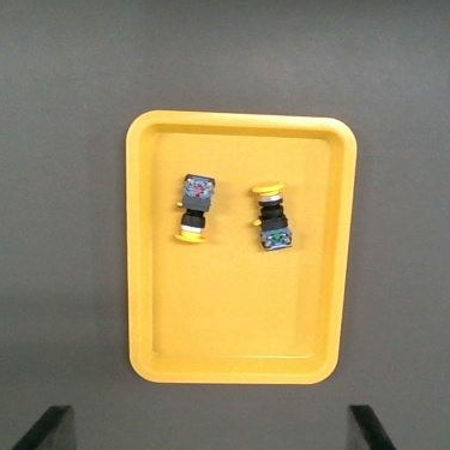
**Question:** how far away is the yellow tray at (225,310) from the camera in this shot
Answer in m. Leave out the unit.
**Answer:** 0.602

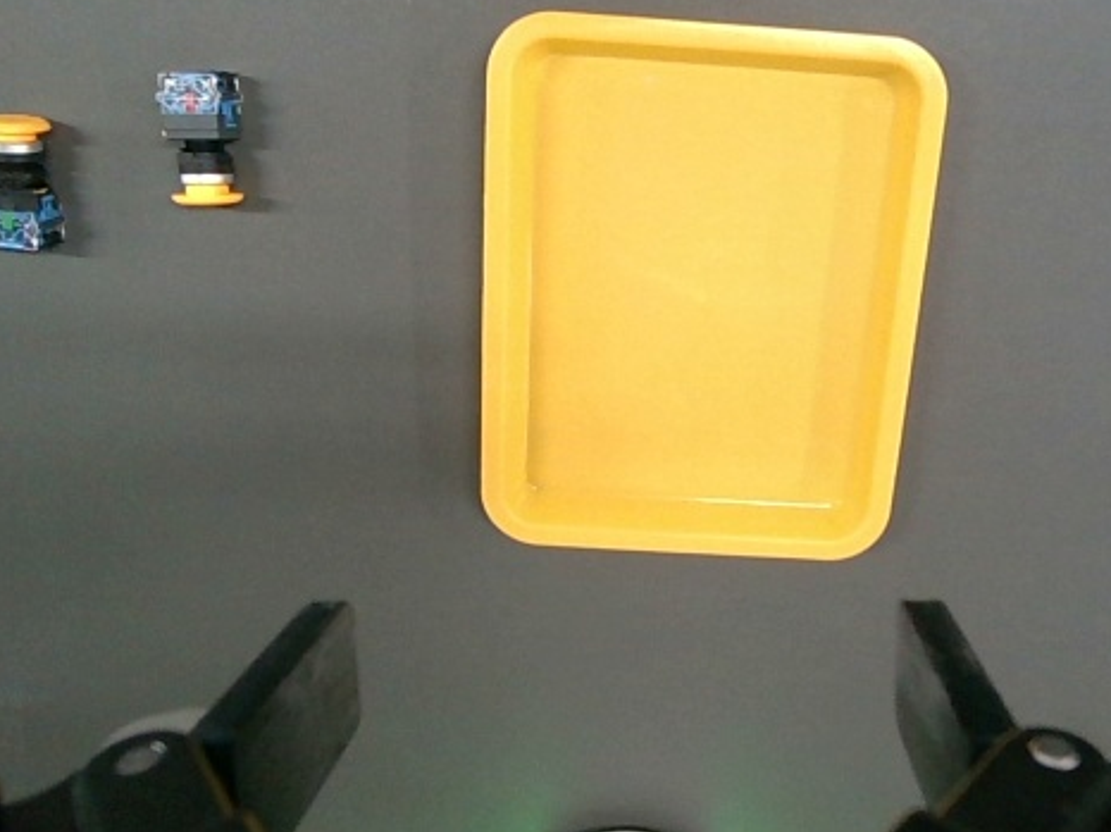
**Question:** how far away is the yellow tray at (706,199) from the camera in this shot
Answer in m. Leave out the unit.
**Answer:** 0.571

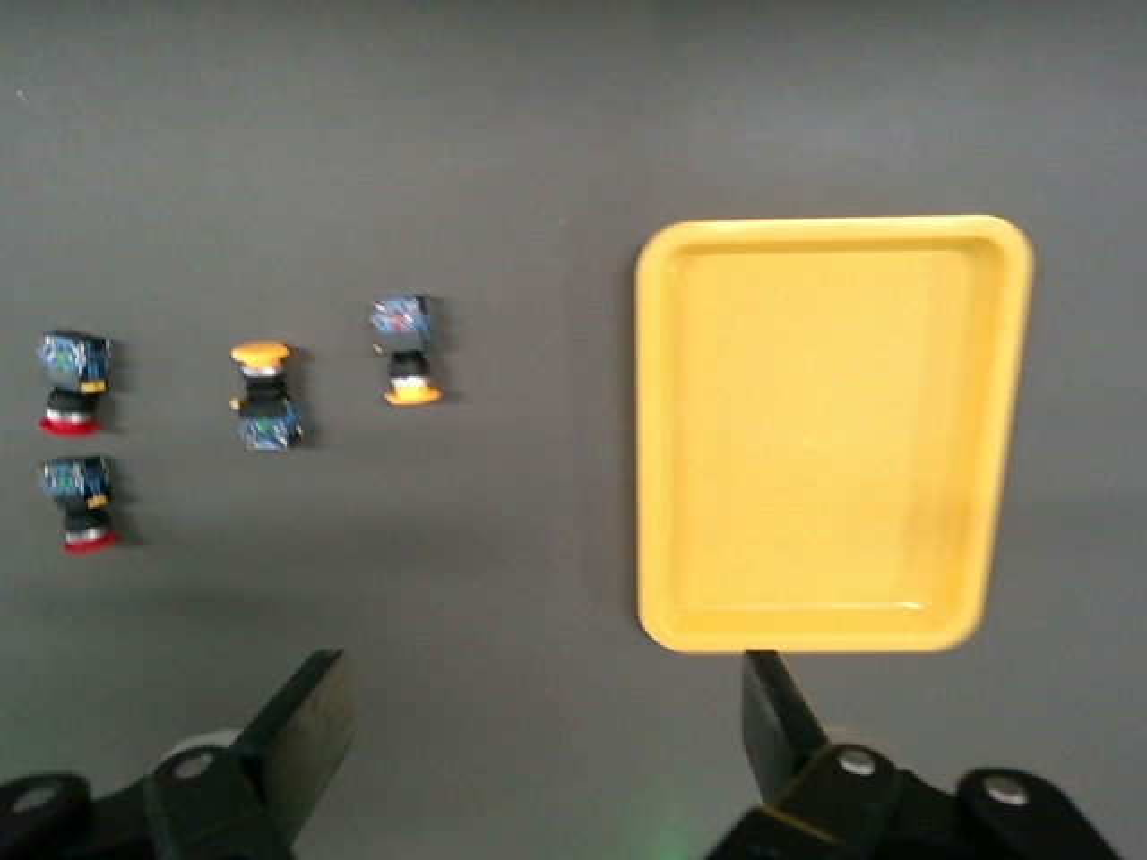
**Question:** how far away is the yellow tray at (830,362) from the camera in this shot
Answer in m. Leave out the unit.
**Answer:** 0.515

